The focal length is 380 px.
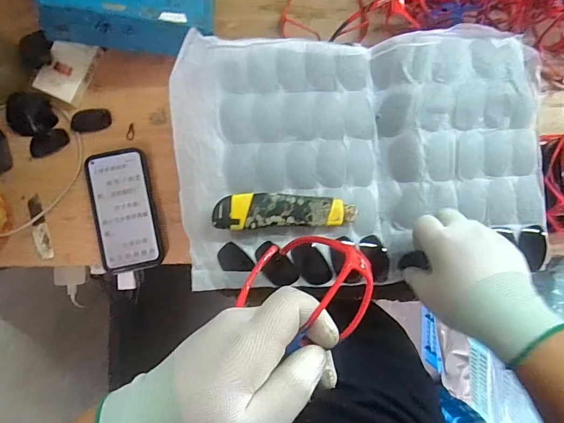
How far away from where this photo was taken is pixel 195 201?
41.9 cm

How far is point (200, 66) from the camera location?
0.411 metres

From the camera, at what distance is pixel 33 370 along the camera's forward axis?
0.773 meters

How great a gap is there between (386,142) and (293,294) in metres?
0.296

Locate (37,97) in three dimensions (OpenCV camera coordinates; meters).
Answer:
(-0.343, -0.161, 0.532)

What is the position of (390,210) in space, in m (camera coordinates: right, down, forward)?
(0.130, -0.002, 0.456)

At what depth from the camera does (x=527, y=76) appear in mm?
448

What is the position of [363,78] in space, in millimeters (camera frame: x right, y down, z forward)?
(96, -156, 445)

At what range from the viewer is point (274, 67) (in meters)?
0.436

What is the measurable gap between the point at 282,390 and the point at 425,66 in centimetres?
39.3

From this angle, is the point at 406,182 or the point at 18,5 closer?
the point at 406,182

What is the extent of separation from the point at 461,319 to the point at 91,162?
486 mm

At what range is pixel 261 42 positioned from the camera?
431 millimetres

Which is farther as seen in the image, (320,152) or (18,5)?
(18,5)

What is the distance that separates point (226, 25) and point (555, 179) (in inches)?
19.92

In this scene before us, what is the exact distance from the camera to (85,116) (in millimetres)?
520

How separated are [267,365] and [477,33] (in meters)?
0.452

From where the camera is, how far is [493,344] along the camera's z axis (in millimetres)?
313

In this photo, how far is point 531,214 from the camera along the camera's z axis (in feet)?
1.491

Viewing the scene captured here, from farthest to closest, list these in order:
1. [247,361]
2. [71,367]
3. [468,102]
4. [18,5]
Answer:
1. [71,367]
2. [18,5]
3. [468,102]
4. [247,361]

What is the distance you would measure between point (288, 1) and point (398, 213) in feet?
1.153

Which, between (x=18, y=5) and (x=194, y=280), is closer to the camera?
(x=194, y=280)

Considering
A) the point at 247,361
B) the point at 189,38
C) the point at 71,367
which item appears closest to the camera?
the point at 247,361
